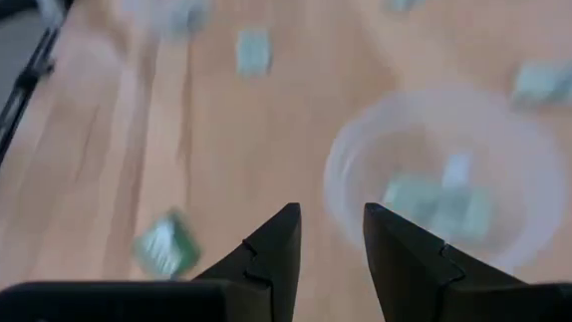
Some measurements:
Q1. Can you tell if point <198, 66> is closer to the camera than point <468, 23>?
Options: Yes | No
A1. No

Q2. Is it the case that point <300, 92> is closer to the camera than point <42, 124>?
Options: No | Yes
A2. Yes

Q3. what depth is point <42, 100> at
Options: 153.3 cm | 40.6 cm | 297.9 cm | 78.9 cm
A3. 40.6 cm

